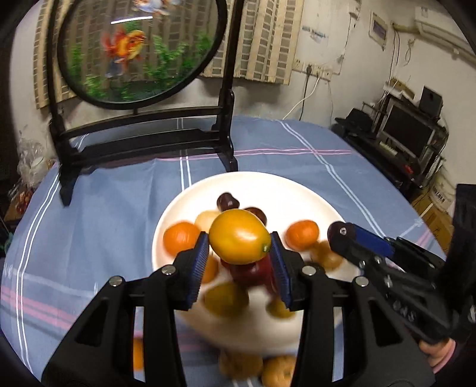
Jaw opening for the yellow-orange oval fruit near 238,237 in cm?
Probably around 4.0 centimeters.
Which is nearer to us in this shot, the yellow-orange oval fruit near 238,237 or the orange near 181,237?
Closer: the yellow-orange oval fruit
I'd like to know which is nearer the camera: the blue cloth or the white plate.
That's the blue cloth.
